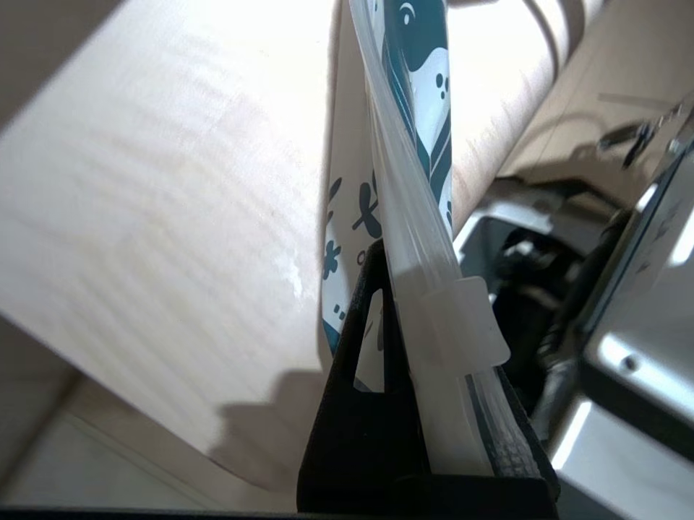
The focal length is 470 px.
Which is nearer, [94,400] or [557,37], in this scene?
[557,37]

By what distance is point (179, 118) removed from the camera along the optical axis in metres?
0.230

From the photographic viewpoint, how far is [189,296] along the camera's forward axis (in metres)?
0.215

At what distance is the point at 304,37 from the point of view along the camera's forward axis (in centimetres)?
24.2

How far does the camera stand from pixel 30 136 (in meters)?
0.223

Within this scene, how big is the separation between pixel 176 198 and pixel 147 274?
0.038m

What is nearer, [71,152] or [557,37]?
[71,152]

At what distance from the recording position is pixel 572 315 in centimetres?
42.6

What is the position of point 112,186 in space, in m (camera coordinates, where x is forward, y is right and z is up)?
(0.221, -0.110, 0.034)

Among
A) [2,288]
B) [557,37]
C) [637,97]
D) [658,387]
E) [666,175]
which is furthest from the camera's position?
[637,97]

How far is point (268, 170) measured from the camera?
8.95 inches

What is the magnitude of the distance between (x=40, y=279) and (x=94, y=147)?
6.6cm

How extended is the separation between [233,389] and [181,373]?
0.95 inches

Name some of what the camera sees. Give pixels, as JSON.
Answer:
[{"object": "slider", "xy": [463, 321]}, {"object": "printed bag", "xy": [416, 109]}]

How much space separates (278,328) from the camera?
0.215 m

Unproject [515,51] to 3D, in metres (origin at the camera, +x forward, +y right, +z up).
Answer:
(0.250, 0.091, 0.113)

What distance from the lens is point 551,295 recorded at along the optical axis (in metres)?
0.801

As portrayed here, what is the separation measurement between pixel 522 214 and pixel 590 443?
0.539 m
